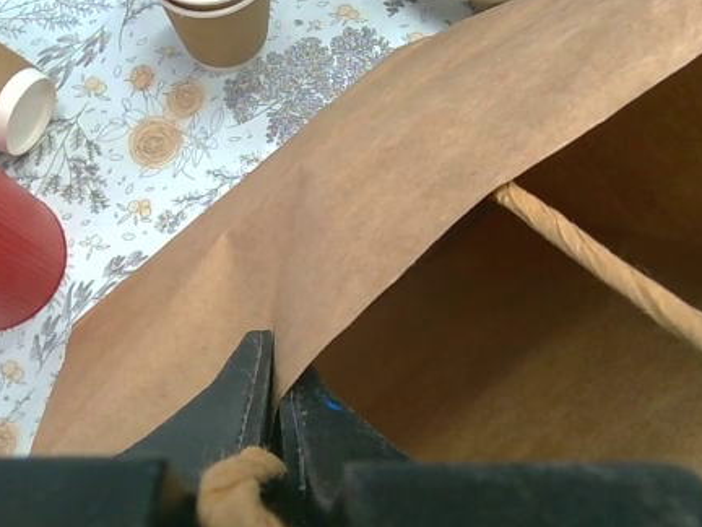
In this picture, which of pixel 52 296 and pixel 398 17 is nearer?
pixel 52 296

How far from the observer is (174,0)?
1.244 ft

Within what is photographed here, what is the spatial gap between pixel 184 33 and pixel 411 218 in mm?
366

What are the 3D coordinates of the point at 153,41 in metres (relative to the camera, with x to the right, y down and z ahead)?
(-0.153, -0.172, 0.483)

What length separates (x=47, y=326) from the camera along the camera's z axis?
0.426 m

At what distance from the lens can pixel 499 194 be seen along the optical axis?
0.341 ft

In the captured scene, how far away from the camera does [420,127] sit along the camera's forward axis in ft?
0.479

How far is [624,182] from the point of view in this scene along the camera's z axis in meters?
0.248

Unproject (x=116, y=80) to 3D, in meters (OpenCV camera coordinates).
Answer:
(-0.180, -0.140, 0.473)

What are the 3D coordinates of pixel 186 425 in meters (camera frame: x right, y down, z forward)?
(-0.023, 0.023, 0.087)

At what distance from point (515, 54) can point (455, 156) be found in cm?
3.7

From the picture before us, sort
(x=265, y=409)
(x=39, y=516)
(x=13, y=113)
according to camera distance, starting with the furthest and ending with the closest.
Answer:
1. (x=13, y=113)
2. (x=265, y=409)
3. (x=39, y=516)

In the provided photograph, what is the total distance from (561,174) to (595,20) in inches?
5.96

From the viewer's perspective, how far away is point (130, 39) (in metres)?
0.482

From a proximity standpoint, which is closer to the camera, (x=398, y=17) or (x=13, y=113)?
(x=13, y=113)

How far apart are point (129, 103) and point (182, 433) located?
17.17 inches

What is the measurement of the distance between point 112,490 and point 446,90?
0.138 metres

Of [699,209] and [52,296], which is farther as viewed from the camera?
[52,296]

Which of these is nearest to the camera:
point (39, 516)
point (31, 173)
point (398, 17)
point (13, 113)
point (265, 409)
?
point (39, 516)

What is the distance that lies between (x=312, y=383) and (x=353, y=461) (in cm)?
3.2

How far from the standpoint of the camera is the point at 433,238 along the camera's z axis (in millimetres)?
107

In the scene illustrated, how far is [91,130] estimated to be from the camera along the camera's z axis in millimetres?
462

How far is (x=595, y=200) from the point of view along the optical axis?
26.8 cm
